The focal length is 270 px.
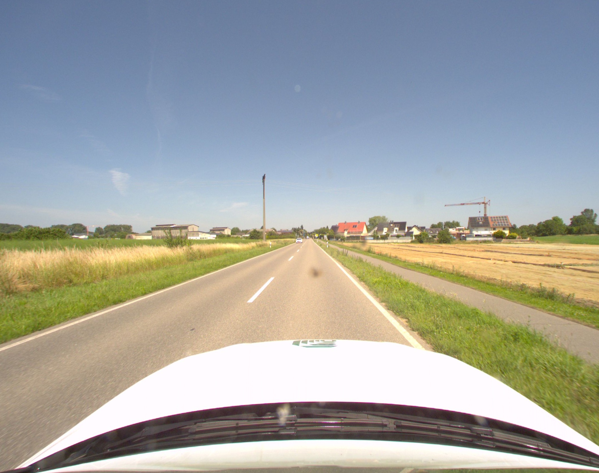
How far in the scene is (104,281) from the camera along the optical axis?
34.1ft

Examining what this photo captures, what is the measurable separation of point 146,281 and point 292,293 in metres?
5.31

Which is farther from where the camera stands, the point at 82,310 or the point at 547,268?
the point at 547,268

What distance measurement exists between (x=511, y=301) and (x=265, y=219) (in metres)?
39.5

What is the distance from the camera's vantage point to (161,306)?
6524 mm

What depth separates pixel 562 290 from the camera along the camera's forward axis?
10169mm

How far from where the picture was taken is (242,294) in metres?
7.55

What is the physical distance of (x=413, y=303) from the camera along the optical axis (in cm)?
549

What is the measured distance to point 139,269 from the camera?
43.8 feet

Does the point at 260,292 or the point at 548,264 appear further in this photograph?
the point at 548,264

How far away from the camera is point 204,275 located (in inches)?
468

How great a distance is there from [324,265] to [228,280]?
20.8ft

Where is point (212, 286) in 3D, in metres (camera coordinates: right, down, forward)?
(-2.81, 1.60, 8.95)

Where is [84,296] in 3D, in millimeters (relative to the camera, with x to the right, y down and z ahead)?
(-5501, 1512, 7191)

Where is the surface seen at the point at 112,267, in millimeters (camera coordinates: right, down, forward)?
(-7989, 1300, 11929)

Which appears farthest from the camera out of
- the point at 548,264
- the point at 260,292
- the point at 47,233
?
the point at 47,233

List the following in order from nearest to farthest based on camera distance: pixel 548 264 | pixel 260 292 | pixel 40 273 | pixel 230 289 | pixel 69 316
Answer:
pixel 69 316 → pixel 260 292 → pixel 230 289 → pixel 40 273 → pixel 548 264

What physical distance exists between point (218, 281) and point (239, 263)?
7.36m

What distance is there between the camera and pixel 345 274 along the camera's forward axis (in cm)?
1110

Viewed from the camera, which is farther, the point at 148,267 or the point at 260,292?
the point at 148,267

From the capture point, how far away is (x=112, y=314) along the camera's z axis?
5.84m

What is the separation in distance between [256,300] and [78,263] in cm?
989

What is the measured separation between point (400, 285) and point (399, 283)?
0.26m
